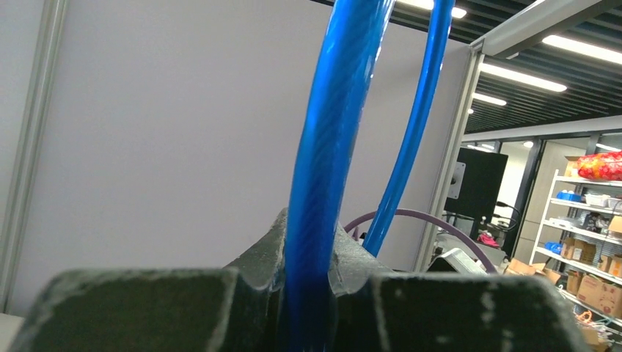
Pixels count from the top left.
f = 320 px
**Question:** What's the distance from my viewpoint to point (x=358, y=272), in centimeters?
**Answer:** 7.7 cm

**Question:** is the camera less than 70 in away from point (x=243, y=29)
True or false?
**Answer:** True

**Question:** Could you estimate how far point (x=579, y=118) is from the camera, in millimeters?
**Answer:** 4215 mm

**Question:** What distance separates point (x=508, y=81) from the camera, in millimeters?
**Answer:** 3938 mm

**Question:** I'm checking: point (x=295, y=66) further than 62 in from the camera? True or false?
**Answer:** False

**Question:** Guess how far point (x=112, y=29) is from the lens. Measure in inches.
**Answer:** 30.2 in

